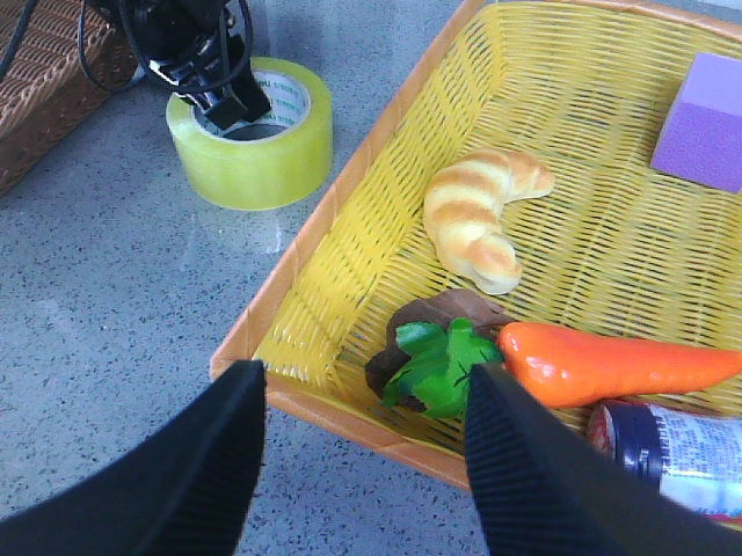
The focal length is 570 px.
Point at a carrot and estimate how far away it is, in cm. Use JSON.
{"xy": [568, 367], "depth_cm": 26.4}
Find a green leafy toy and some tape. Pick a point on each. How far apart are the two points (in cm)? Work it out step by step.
Green leafy toy: pixel (434, 377), depth ≈ 24.3 cm
Tape: pixel (235, 170), depth ≈ 37.7 cm
Gap in the image plane ≈ 15.9 cm
Depth gap = 37.7 - 24.3 = 13.4 cm
Total distance = sqrt(gap in the image plane^2 + depth gap^2) = sqrt(15.9^2 + 13.4^2) = 20.8 cm
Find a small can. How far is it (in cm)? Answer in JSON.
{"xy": [686, 454], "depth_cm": 23.9}
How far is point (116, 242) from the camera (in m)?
0.374
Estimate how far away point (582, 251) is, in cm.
36.5
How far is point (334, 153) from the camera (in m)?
0.430
